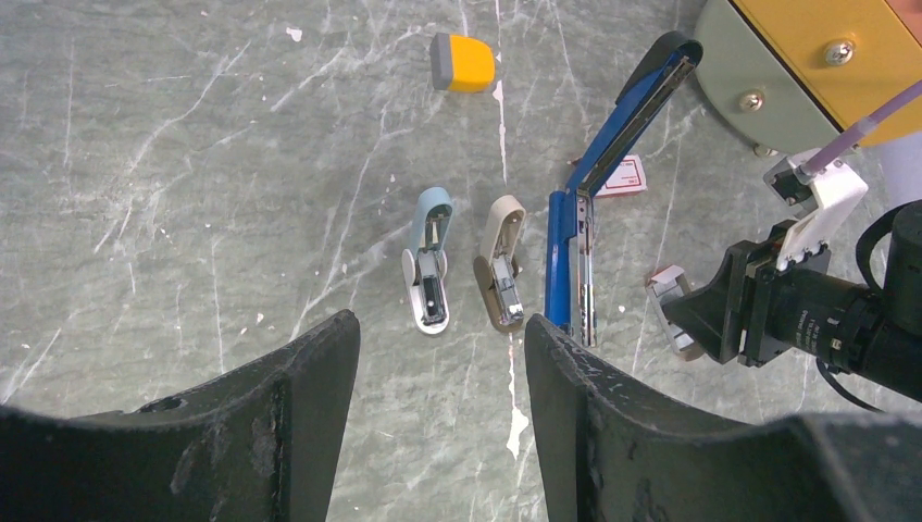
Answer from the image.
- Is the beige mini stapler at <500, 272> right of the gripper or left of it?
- Right.
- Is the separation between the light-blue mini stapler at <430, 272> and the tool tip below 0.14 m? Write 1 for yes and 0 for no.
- 0
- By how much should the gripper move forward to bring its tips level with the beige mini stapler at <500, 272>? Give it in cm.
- About 14.9 cm.
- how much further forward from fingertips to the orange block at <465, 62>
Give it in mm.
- About 300 mm.
